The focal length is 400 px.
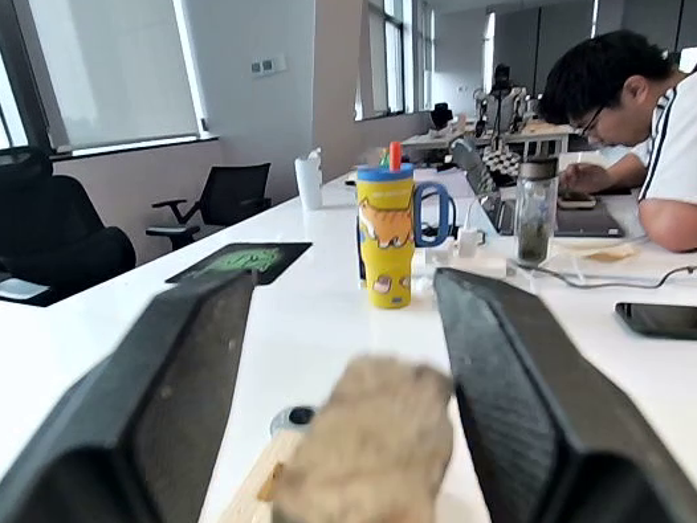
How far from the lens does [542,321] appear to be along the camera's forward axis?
6.7 cm

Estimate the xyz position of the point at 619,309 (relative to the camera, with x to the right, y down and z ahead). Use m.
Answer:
(0.356, 0.063, 0.545)

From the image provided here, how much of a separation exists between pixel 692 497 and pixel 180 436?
6.8 cm

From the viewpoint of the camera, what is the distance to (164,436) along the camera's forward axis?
6.0cm

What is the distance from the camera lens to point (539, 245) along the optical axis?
732 millimetres

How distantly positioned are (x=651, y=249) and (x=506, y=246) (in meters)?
0.243

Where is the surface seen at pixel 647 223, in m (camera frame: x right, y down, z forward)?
(0.553, -0.071, 0.770)

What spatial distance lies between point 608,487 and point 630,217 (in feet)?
3.614

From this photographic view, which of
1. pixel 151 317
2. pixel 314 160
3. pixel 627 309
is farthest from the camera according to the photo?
pixel 314 160

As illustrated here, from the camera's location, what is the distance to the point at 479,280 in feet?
0.265

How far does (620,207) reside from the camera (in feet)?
3.428

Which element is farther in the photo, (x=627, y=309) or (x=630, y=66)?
(x=630, y=66)

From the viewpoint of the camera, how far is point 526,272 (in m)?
0.698

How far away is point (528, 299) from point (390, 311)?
546 mm

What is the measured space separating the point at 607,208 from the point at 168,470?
47.28 inches

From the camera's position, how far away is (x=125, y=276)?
0.866 meters

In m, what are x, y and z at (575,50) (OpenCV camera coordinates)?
(0.517, -0.480, 0.946)

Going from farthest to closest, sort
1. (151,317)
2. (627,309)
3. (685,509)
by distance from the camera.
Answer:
1. (627,309)
2. (151,317)
3. (685,509)

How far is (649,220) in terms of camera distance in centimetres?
76.6

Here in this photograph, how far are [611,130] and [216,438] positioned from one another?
1.130 m

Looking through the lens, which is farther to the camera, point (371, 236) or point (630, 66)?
point (630, 66)

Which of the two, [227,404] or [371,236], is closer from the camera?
[227,404]

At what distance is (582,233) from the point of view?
2.829ft
